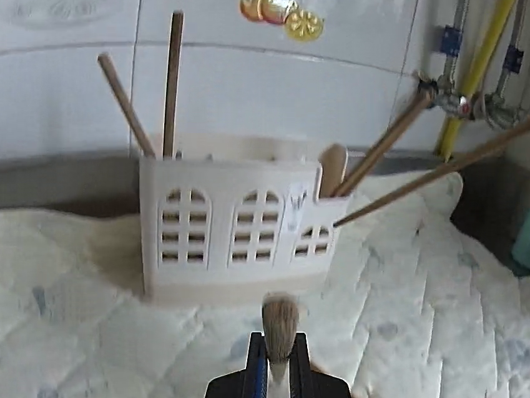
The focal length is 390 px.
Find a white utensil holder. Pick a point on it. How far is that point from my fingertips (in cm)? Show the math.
Where the fingertips would meet: at (279, 347), depth ≈ 13.1 cm
White utensil holder: at (236, 222), depth ≈ 32.0 cm
Ahead = object depth − fingertip depth = 32.0 − 13.1 = 18.9 cm
Right of the fingertips ≈ -3.6 cm
Down from the fingertips ≈ -5.5 cm
Distance = √(ahead² + right² + down²) = √(18.9² + (-3.6)² + (-5.5)²) = 20.0 cm
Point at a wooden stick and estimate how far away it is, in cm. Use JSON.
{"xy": [128, 112], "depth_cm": 23.6}
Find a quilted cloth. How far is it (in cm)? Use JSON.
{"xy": [21, 343], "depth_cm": 26.3}
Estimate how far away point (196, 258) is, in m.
0.33
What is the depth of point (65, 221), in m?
0.33
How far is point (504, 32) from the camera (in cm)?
44.3
